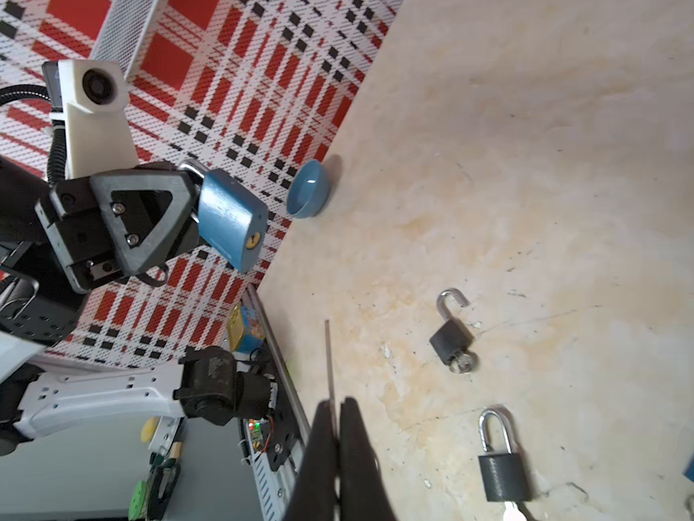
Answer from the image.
Because of the blue padlock at column 231, row 210, which side of the frame is the risky lane, left or right?
Answer: left
Should the camera pan left to bring the dark padlock at column 501, row 466 to the centre of the shot?
Answer: no
After trading the spots of the blue padlock at column 231, row 210 and the dark padlock at column 501, row 466, which way would the blue padlock at column 231, row 210 have moved in the picture, left or right?
Answer: right
